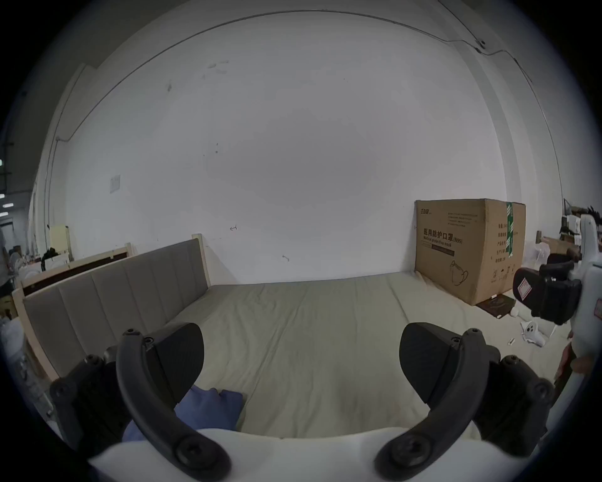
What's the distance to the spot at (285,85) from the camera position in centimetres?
Maybe 94.7cm.
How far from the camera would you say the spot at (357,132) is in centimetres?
Its depth is about 100.3cm.
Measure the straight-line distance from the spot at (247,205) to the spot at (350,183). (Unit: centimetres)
It comes to 67.5cm.
